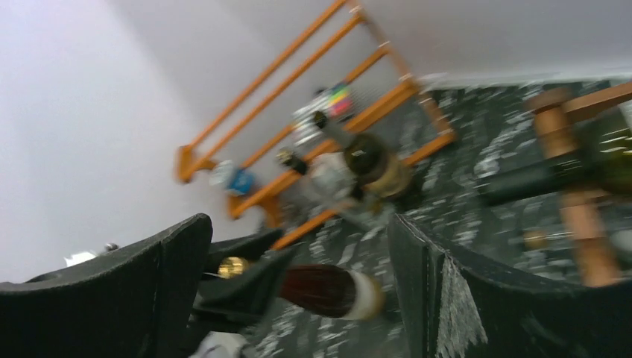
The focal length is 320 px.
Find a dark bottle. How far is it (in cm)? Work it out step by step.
Pixel: (382, 173)
Edge pixels: (347, 165), (377, 137)
Span in the image = √((377 - 347)² + (165 - 137)²) = 41 px
Physical span ≈ 6.4 cm
Depth = focal length · physical span / span in the image = 320 · 6.4 / 41 = 50.0 cm
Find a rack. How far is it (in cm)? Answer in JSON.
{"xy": [191, 163], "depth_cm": 72.2}
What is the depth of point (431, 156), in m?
0.65
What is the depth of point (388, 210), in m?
0.66
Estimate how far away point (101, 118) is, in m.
0.69
